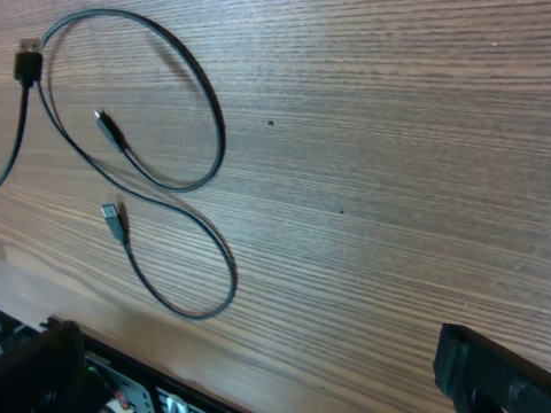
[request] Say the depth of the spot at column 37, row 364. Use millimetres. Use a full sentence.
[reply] The distance between the lens and the spot at column 37, row 364 is 74 mm.
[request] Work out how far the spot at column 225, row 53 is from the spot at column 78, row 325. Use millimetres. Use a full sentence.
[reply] Between the spot at column 225, row 53 and the spot at column 78, row 325, the distance is 473 mm.
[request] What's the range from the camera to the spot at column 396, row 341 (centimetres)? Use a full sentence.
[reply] The distance from the camera to the spot at column 396, row 341 is 26.9 cm.
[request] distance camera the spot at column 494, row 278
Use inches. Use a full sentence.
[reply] The spot at column 494, row 278 lies at roughly 8.6 in from the camera.
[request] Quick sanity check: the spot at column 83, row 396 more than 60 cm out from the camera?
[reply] No
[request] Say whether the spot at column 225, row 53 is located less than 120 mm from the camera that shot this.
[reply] No
